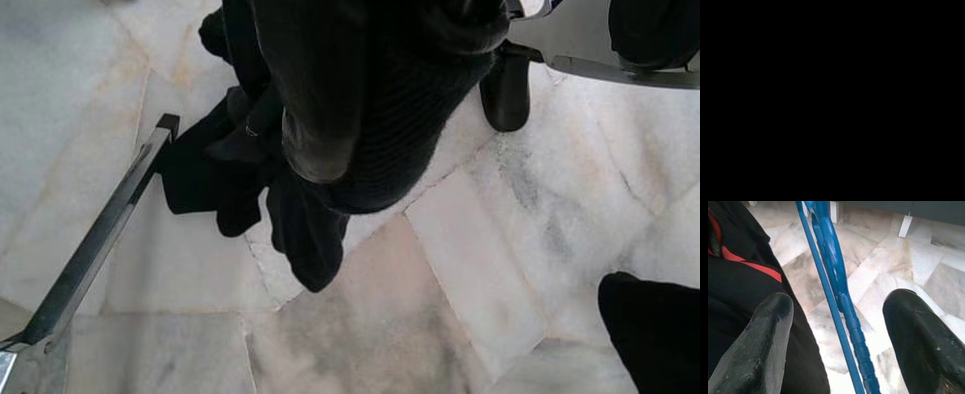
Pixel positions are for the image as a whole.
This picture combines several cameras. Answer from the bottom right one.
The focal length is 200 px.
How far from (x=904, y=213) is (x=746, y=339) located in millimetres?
922

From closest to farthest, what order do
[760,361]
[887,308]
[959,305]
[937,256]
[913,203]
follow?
[760,361], [887,308], [913,203], [959,305], [937,256]

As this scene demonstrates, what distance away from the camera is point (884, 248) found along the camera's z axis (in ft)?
3.46

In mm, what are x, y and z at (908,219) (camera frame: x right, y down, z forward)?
(340, -370, 963)

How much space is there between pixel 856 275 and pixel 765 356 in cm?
93.7

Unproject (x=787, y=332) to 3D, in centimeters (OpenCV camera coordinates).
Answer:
(-2.3, 1.6, 9.2)

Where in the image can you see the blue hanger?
[833,270]

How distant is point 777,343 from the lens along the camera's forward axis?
0.231ft

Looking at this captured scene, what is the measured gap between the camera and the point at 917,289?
94.2 centimetres

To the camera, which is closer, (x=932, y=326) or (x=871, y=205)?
(x=932, y=326)

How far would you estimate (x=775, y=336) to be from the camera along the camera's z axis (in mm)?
69

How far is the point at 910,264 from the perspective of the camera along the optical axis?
1005mm

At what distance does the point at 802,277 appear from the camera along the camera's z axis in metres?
0.98

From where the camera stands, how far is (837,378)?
765 millimetres

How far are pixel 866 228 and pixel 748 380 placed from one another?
3.770 feet

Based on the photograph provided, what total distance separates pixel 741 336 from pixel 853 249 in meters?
1.03

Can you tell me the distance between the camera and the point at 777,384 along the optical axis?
73 mm

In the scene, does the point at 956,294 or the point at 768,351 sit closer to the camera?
the point at 768,351
